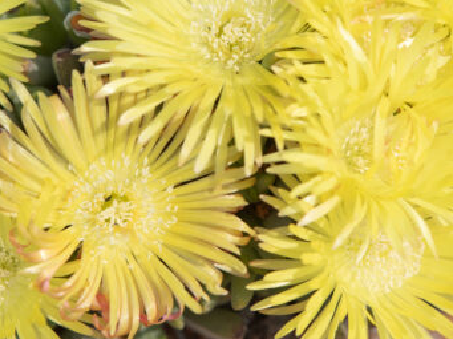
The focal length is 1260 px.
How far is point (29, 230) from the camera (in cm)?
18.6
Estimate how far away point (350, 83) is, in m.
0.18
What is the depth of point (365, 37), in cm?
19.0
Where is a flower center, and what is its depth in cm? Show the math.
Location: (121, 204)
Opposite edges: (71, 192), (176, 217)
Span in pixels = √((176 - 71)² + (217 - 192)²) = 108 px
Physical span ≈ 1.7 cm
Distance from the camera = focal length × physical span / span in pixels = 1260 × 1.7 / 108 = 19.8 cm
